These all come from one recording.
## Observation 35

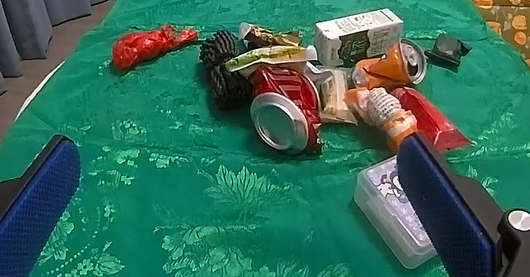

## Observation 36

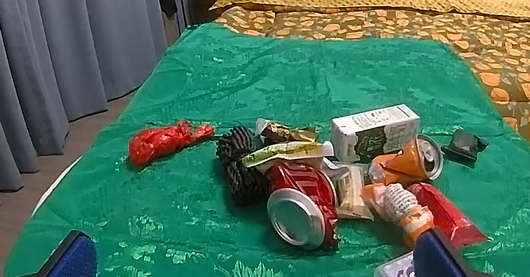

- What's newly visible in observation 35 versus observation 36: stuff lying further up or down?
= down
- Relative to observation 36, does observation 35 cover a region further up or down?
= down
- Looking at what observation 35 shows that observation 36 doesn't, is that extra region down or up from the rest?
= down
